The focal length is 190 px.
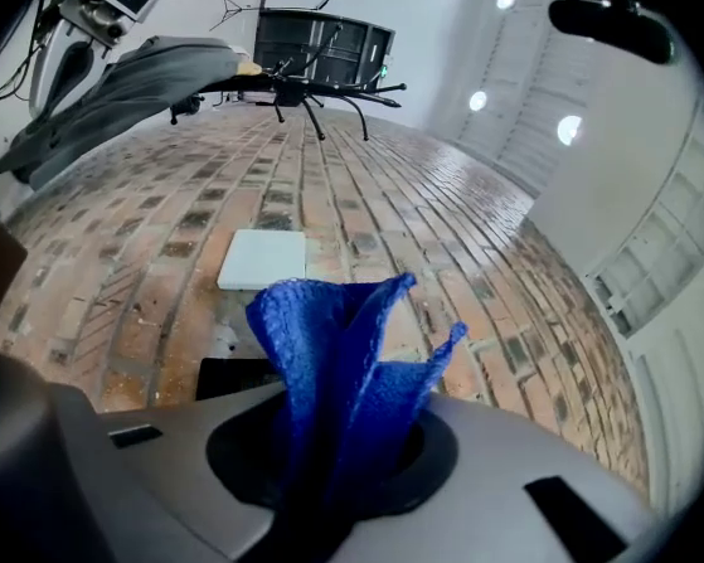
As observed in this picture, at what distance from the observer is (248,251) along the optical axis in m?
0.19

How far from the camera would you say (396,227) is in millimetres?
314

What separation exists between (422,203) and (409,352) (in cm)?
36.6

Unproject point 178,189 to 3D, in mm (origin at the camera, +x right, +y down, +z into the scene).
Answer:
(-332, -179, 265)

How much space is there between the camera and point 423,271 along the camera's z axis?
0.835ft

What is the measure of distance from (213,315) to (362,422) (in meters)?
0.15

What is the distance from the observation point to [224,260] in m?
0.19

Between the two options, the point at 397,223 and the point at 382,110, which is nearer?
the point at 397,223

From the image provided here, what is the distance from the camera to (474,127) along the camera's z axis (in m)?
3.27

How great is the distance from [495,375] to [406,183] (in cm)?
49.2

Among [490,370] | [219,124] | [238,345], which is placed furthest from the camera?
[219,124]

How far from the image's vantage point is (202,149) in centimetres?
42.6

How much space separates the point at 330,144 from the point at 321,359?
0.79 meters

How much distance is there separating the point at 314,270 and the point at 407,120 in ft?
16.68

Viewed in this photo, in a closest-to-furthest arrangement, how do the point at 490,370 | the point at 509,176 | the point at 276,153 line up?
1. the point at 490,370
2. the point at 276,153
3. the point at 509,176

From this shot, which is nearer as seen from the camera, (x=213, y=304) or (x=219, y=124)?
(x=213, y=304)

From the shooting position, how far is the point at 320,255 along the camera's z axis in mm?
229

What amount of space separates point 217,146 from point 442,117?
5160mm

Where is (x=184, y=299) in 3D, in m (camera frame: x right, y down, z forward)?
(-0.163, 0.017, 0.148)

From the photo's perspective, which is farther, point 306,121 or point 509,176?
point 509,176

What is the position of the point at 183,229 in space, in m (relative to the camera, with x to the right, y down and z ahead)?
(-0.232, -0.073, 0.204)

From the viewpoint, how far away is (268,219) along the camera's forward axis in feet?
0.83

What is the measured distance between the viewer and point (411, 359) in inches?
6.60
